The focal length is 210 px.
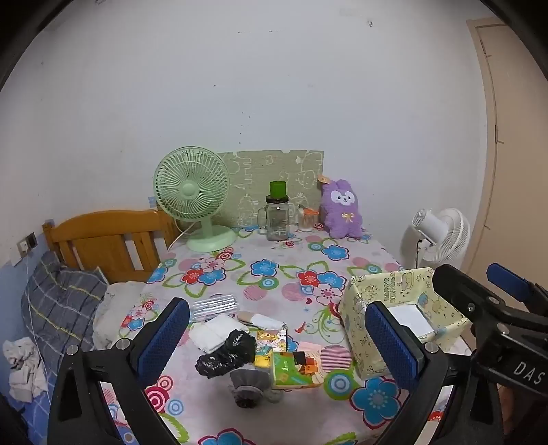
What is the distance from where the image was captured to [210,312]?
1.253 feet

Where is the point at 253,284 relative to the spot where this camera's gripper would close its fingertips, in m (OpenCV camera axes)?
(-0.053, 0.071, 0.359)

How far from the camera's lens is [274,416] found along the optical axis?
21.4cm

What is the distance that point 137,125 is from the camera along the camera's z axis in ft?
1.917

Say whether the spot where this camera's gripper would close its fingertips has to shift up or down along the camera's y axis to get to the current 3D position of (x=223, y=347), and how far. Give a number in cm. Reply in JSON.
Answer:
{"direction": "down", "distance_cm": 13.8}

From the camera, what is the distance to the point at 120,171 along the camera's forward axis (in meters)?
0.649

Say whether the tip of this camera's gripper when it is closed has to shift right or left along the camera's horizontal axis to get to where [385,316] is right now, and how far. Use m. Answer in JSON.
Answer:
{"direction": "right", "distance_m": 0.054}

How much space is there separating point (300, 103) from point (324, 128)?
0.125 metres

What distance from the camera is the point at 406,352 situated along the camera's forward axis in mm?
63

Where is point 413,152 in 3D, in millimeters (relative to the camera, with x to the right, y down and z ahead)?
(598, -378, 724)

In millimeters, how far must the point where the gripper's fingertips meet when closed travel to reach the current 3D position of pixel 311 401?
228

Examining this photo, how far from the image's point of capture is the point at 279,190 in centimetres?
63.3

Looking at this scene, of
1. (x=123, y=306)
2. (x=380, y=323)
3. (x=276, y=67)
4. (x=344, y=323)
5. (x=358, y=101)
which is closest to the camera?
(x=380, y=323)

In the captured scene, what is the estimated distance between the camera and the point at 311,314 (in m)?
0.397

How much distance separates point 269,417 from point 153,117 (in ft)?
2.955

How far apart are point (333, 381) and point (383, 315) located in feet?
0.821

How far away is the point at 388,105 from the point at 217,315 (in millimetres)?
923

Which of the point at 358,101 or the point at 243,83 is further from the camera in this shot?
the point at 358,101

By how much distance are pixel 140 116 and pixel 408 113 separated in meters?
1.076

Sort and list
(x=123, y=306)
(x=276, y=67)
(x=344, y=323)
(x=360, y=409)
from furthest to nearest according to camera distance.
(x=276, y=67)
(x=123, y=306)
(x=344, y=323)
(x=360, y=409)

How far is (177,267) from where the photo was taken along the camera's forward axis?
0.557 m

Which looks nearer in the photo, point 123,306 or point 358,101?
point 123,306

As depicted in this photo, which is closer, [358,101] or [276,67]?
[276,67]

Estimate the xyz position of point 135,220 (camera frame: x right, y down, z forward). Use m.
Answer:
(-0.569, -0.074, 0.713)

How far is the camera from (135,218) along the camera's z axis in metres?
0.709

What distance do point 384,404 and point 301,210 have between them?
635mm

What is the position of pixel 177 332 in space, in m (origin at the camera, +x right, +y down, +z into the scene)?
(-0.050, 0.047, 0.091)
